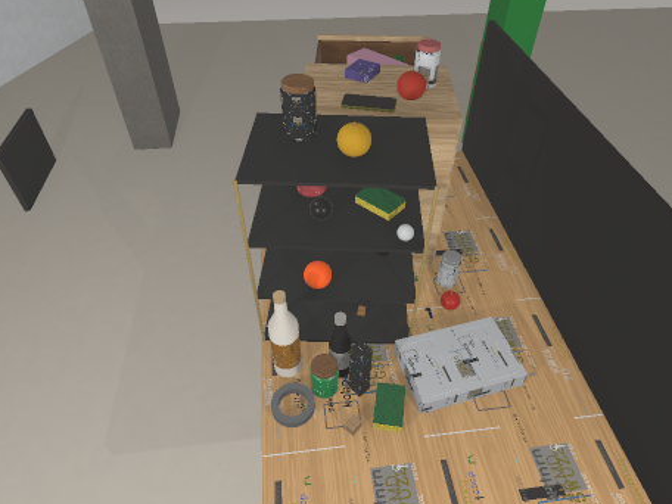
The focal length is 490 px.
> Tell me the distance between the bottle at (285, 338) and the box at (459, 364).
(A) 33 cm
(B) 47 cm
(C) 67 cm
B
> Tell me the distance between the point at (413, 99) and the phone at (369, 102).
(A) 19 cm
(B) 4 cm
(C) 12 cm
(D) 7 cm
C
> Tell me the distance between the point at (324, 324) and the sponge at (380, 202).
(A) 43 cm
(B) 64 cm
A
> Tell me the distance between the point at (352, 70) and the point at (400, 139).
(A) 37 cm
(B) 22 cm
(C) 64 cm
A
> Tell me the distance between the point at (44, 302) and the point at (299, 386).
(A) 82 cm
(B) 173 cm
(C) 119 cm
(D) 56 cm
B
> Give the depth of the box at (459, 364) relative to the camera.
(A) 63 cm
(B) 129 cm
B
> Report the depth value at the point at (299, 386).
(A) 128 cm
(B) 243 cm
A
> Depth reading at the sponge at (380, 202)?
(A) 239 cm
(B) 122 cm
B
